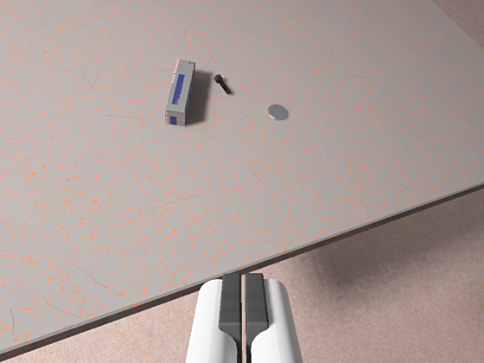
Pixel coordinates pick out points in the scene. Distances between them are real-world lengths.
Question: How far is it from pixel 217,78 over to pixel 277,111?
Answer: 83 mm

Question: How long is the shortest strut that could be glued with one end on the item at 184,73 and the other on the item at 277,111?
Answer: 92 mm

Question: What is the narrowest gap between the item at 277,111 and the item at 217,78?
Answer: 49 mm

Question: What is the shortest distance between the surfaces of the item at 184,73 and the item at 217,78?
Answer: 23 mm

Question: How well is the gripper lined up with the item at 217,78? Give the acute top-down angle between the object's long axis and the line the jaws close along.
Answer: 59 deg

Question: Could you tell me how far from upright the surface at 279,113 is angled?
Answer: 90 deg

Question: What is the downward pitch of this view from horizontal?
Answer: 57 deg

